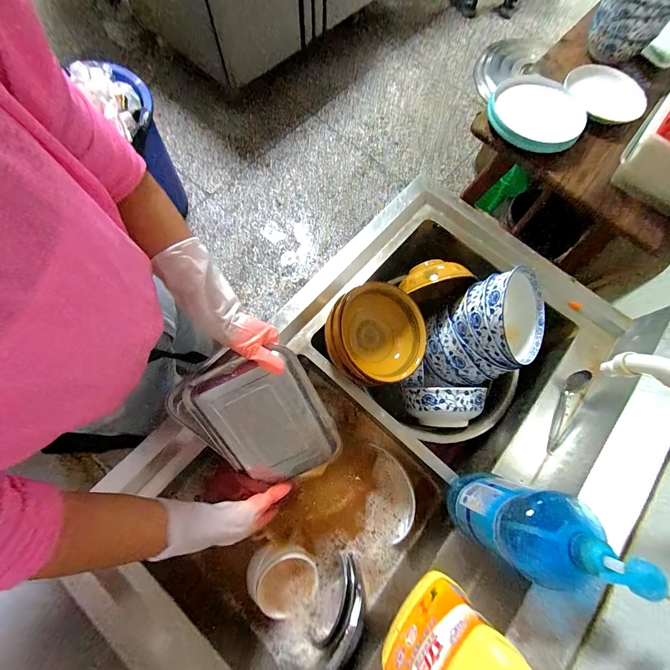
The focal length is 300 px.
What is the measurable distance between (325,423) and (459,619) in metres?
0.310

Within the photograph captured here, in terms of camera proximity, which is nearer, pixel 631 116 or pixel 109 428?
pixel 109 428

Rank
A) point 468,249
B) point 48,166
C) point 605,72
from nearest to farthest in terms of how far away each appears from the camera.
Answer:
point 48,166, point 468,249, point 605,72

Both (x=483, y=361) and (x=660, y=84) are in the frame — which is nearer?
(x=483, y=361)

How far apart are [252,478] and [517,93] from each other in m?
1.341

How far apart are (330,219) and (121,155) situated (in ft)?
5.248

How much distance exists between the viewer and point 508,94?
0.968 meters

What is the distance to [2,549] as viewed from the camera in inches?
10.21

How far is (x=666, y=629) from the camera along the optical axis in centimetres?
31.0

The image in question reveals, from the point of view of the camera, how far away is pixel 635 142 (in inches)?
30.59

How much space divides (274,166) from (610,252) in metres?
1.788

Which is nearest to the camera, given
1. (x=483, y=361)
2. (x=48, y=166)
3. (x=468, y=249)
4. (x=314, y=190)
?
(x=48, y=166)

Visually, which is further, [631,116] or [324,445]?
[631,116]

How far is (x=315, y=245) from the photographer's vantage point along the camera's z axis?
1772 mm

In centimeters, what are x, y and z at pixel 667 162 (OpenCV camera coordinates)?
(82.0, -42.6, 74.6)

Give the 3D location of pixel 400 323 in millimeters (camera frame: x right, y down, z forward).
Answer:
(137, -25, 632)

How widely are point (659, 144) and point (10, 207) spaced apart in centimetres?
119.8

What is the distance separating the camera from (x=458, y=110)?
7.180ft

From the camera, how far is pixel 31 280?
0.695 feet

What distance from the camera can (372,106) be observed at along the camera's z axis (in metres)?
2.230

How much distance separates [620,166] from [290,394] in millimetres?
1060

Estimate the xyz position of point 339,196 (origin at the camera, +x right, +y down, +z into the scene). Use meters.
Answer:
(0.031, -0.875, 1.910)

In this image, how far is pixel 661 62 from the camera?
3.359 feet
